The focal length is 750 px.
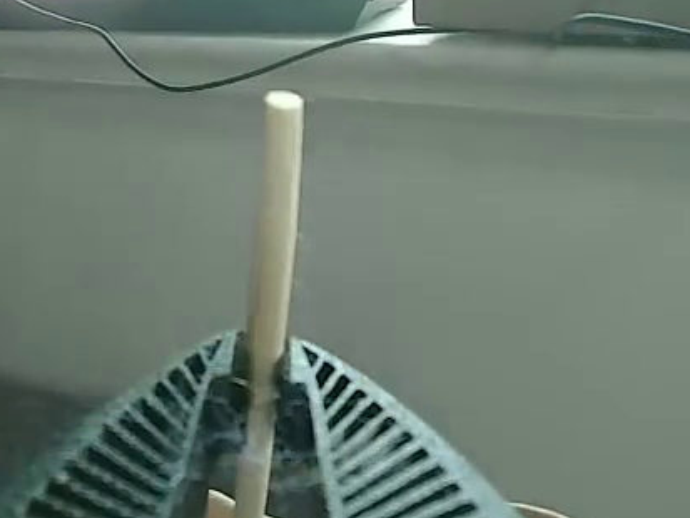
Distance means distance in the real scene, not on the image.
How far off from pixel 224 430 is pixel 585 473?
14.11 inches

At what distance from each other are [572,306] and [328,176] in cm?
14.3

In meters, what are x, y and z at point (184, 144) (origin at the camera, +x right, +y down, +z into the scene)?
(-0.095, -0.068, 0.438)

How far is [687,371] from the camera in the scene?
380 mm

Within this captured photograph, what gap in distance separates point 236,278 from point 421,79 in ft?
0.612

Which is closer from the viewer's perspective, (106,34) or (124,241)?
(106,34)

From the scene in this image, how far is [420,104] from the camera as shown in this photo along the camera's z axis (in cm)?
37.1

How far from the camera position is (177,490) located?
0.093 meters

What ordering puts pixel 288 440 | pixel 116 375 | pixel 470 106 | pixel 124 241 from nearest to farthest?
1. pixel 288 440
2. pixel 470 106
3. pixel 124 241
4. pixel 116 375

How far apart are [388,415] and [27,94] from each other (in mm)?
437

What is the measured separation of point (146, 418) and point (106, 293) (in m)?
0.433

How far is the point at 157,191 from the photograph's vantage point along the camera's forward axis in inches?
18.15

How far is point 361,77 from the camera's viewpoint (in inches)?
13.71

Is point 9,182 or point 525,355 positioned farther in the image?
point 9,182

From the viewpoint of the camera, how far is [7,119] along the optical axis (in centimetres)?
48.4

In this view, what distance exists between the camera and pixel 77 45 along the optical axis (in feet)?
1.290

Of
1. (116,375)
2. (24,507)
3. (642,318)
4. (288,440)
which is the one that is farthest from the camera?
(116,375)

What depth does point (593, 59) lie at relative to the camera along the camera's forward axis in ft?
1.012

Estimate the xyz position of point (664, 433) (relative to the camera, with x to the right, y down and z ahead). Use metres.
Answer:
(0.161, 0.088, 0.398)

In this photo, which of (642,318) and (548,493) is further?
(548,493)

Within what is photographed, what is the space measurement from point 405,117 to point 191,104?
129 millimetres

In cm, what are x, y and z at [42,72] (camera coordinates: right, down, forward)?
(-17.2, -10.6, 41.6)

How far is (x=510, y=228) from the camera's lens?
1.257ft
